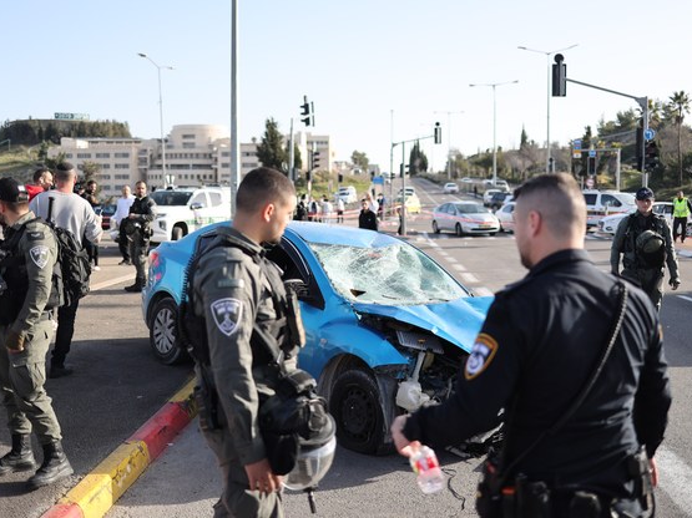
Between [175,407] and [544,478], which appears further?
[175,407]

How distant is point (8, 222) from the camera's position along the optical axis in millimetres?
4455

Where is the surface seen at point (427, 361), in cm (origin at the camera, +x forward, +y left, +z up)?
(496, -56, -72)

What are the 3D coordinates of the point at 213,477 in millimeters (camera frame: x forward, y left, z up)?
(4703, 866, -1435)

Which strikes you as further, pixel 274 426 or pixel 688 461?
pixel 688 461

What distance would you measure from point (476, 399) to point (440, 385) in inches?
115

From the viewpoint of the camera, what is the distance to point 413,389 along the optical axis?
15.4ft

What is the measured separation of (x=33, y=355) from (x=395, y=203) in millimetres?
54879

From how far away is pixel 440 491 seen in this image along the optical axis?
14.9 ft

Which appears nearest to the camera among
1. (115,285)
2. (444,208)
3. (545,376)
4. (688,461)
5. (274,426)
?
(545,376)

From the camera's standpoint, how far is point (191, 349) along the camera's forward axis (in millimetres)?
2886

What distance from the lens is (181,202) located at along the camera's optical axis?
869 inches

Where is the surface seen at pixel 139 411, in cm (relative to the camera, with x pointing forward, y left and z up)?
(573, 165, -122)

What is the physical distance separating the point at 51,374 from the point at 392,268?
334 cm

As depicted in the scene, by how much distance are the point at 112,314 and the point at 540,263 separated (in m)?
8.84

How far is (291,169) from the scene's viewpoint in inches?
1352

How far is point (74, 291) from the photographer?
5593 millimetres

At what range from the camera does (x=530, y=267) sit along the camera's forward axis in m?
2.23

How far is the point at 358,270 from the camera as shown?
19.0ft

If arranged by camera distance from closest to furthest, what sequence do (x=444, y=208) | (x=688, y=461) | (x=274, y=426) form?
1. (x=274, y=426)
2. (x=688, y=461)
3. (x=444, y=208)

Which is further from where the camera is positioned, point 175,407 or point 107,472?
point 175,407

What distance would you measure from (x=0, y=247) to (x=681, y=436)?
5.01 meters

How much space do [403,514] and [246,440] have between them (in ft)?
6.57
